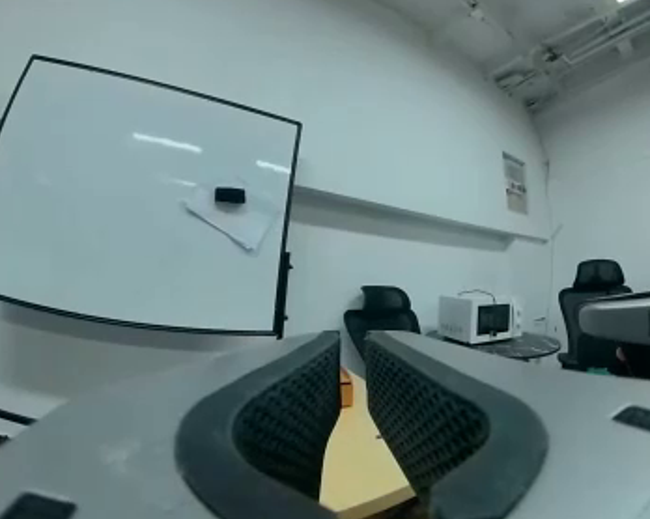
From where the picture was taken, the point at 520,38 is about one hundred sixty-two centimetres away.
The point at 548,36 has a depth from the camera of one hundred fifty-four centimetres.
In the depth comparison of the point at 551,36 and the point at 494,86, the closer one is the point at 551,36.
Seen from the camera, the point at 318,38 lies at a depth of one hundred thirty-one centimetres.
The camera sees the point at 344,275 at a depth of one hundred fifty-five centimetres.
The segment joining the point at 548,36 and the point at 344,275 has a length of two hundred seventy-three centimetres.
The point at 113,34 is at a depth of eighty-seven centimetres.
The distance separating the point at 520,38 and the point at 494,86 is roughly fifty-five centimetres.
